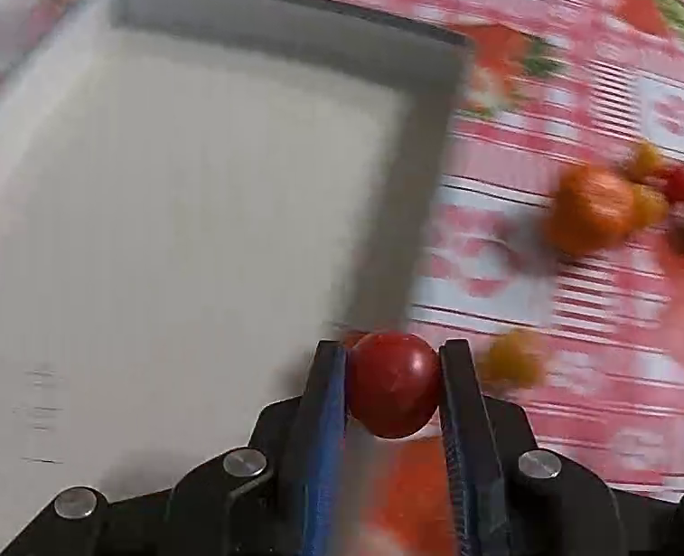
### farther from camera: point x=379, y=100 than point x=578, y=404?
Yes.

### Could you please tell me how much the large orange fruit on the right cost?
I'm sorry, but the photo doesn't show what it cost.

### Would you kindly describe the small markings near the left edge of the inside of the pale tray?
There are a few short, dark, roughly horizontal lines there.

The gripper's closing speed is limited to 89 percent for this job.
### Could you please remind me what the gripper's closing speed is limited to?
The gripper's closing speed is limited to 89 percent.

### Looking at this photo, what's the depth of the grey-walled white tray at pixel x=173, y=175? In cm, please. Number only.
24.0

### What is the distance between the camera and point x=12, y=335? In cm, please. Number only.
19.9

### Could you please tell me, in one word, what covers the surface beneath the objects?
Tablecloth

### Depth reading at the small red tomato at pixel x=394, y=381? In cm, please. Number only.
11.3

